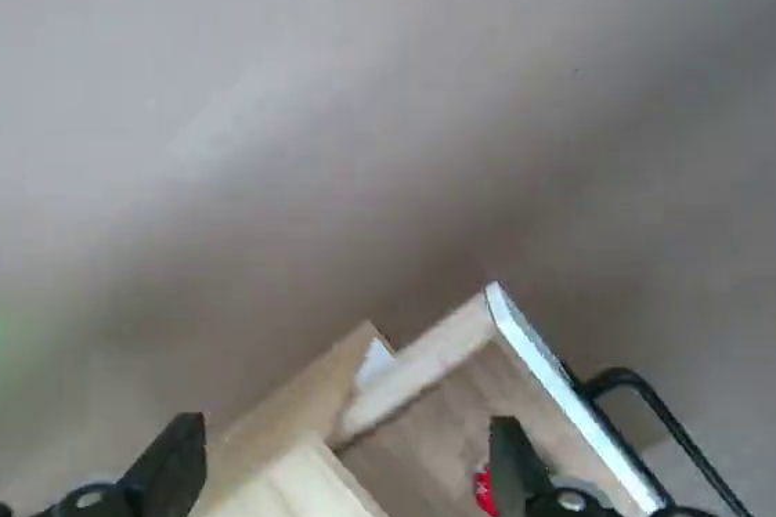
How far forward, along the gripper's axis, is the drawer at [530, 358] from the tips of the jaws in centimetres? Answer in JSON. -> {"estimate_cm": 12.6}
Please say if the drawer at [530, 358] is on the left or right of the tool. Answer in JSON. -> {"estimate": "right"}
